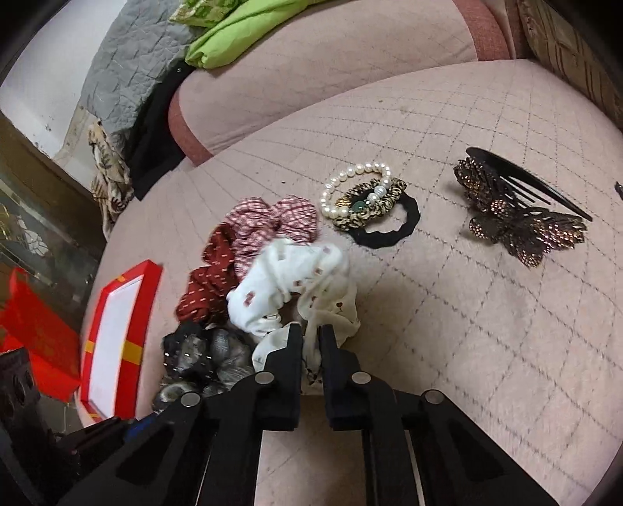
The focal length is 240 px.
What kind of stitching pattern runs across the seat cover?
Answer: It has a criss-cross quilted pattern of diamond shapes.
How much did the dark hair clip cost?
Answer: Can't tell from the photo.
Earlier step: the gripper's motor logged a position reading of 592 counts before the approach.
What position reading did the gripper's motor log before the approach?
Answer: It logged 592 counts.
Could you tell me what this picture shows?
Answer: A black two-jawed gripper reaches toward a group of scrunchies on a pale quilted seat, with other hair ties, a dark decorative hair clip and a red-framed white item lying nearby.
More than 2 in between the camera and the white printed scrunchie at pixel (288, 280)? Write 1 for yes and 0 for no.
Answer: 1
